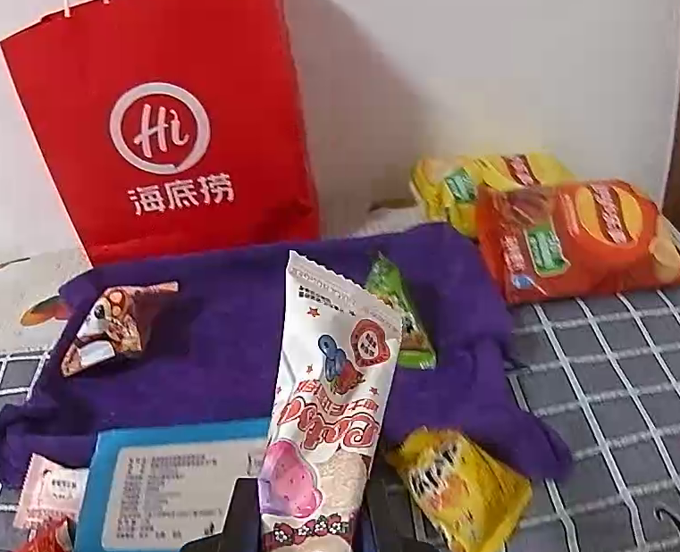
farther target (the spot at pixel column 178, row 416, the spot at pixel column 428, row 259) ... the spot at pixel column 428, row 259
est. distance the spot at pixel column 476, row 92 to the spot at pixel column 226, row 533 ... 557 millimeters
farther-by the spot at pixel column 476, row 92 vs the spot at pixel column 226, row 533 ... 470 millimeters
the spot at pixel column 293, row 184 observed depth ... 472 millimeters
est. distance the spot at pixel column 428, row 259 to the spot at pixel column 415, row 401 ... 142 millimeters
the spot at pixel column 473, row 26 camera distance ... 518 millimeters
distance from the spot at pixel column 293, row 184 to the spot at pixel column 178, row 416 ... 219 millimeters
